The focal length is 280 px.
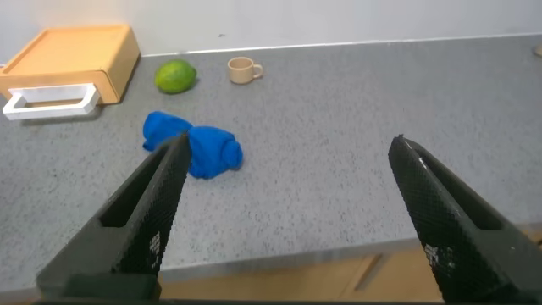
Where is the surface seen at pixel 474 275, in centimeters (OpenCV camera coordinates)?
(5.3, 3.1, 7.0)

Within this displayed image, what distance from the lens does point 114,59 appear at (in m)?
0.537

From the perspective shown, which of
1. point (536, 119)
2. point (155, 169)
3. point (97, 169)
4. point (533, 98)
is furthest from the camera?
point (533, 98)

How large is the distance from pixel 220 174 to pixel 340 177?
0.182m

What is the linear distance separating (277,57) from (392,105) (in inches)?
11.82

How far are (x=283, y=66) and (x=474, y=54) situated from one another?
1.592 ft

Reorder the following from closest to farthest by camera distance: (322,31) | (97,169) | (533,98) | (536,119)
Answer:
1. (97,169)
2. (536,119)
3. (533,98)
4. (322,31)

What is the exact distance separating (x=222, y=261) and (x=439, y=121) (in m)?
0.452

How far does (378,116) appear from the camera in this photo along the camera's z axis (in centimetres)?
51.6

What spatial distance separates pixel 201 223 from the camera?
0.369 meters

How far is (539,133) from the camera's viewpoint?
479mm

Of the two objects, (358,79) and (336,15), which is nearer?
(358,79)

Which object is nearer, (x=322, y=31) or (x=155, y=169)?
(x=155, y=169)

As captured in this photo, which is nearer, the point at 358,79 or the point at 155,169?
the point at 155,169

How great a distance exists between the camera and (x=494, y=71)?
62.6 cm

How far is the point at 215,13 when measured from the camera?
0.640 m

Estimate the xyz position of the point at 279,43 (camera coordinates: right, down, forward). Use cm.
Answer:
(2.8, -28.9, 70.8)

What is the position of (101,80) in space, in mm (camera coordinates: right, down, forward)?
(-313, -139, 509)

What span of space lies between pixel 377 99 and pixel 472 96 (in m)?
0.201

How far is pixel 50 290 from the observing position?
59mm

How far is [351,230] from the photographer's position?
0.357m

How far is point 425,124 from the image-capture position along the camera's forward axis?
1.636 feet

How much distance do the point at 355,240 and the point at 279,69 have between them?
0.430 meters
